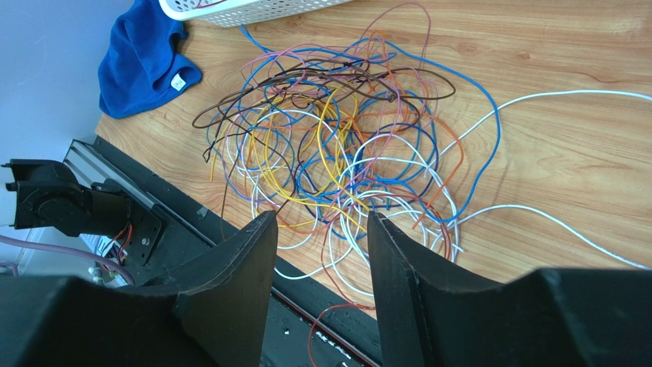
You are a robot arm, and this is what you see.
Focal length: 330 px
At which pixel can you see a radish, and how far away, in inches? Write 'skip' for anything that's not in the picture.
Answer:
skip
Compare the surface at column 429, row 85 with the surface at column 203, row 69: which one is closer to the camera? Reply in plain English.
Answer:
Going with the surface at column 429, row 85.
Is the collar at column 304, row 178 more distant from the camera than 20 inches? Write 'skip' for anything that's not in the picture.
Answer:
skip
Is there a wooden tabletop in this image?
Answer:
yep
